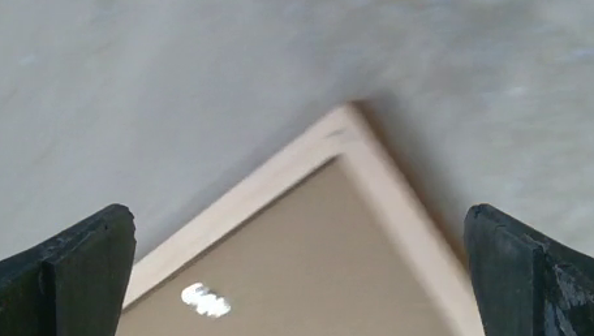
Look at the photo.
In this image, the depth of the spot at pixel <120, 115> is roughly 30.3cm.
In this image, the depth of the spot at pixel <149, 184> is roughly 29.8cm.
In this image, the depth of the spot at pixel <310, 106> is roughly 25.4cm.
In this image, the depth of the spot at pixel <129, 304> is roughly 31.1cm.
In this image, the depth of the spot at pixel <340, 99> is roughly 24.7cm.
